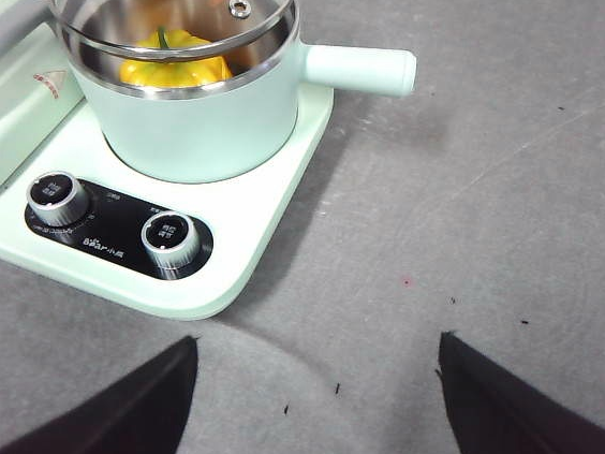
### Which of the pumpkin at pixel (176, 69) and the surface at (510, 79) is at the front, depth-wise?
The pumpkin at pixel (176, 69)

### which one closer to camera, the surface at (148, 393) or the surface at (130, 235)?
The surface at (148, 393)

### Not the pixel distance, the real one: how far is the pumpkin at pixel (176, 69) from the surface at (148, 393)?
11.3 inches

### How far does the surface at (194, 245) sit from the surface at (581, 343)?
11.2 inches

